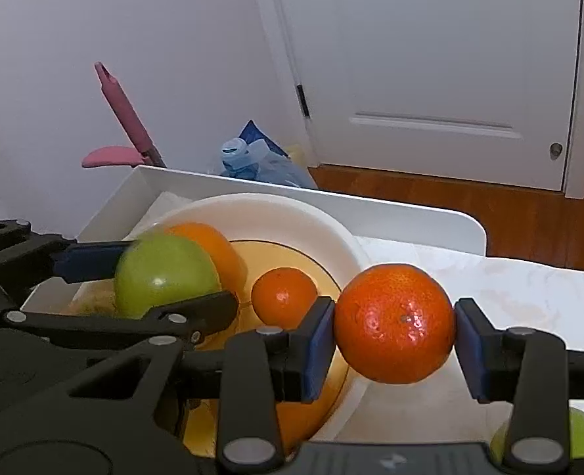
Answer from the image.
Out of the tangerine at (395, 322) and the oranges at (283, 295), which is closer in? The tangerine
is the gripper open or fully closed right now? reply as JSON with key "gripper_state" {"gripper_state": "open"}
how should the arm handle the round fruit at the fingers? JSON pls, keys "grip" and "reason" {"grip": "gentle, just firm enough that it doesn't roll or slip", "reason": "fruit can bruise if squeezed hard"}
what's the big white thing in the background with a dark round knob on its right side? a white door
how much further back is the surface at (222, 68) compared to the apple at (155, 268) 38.1 inches
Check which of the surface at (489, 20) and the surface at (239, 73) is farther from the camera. The surface at (239, 73)
